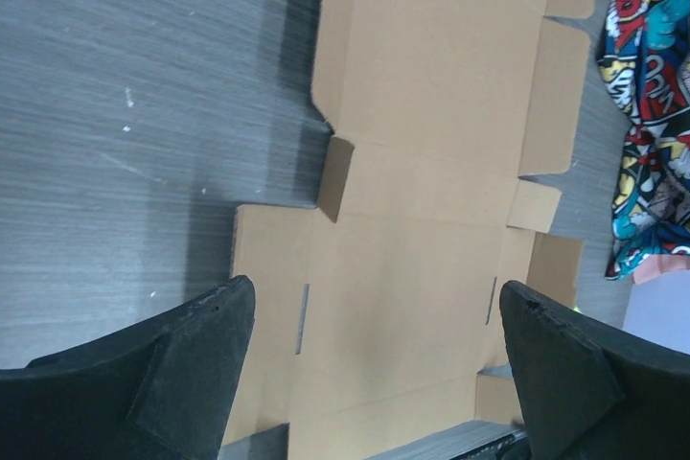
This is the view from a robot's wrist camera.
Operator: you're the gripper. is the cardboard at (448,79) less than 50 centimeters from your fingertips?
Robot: yep
